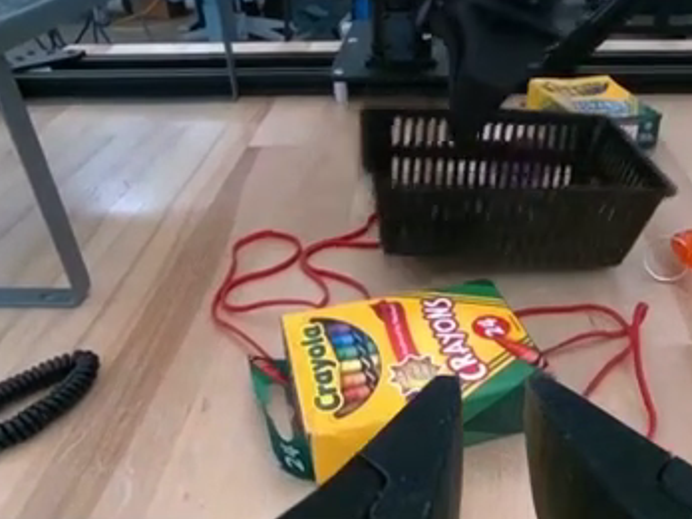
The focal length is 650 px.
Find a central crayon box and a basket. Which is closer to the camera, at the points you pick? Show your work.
Central crayon box: at (372, 348), depth ~ 26.0 cm
Basket: at (539, 195), depth ~ 30.8 cm
Compare the depths: 26.0 < 30.8
Answer: central crayon box
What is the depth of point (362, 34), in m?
0.640
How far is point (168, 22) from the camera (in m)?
2.788
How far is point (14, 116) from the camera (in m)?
0.279
